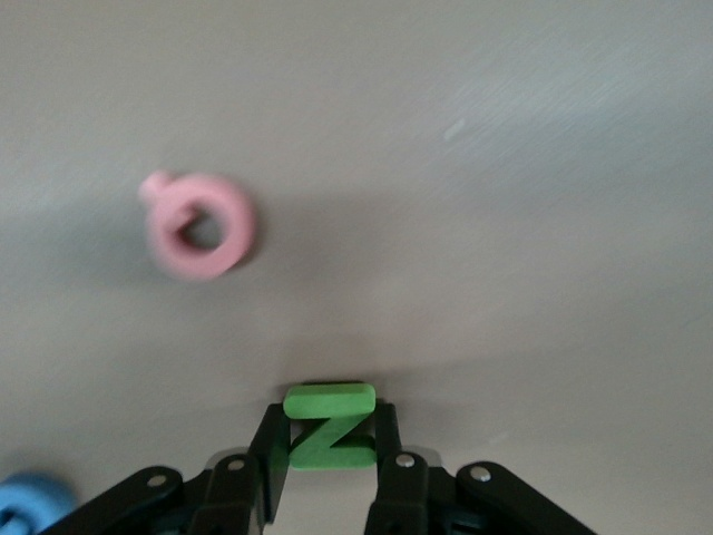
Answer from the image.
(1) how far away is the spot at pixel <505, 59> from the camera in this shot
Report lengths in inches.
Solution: It's about 5.3 inches away.
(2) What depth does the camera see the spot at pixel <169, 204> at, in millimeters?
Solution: The spot at pixel <169, 204> sits about 138 millimeters away.
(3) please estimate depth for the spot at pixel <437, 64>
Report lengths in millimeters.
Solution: It's about 136 millimeters away.
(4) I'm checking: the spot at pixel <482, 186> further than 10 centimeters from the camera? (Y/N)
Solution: Y
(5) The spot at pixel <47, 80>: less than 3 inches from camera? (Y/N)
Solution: N
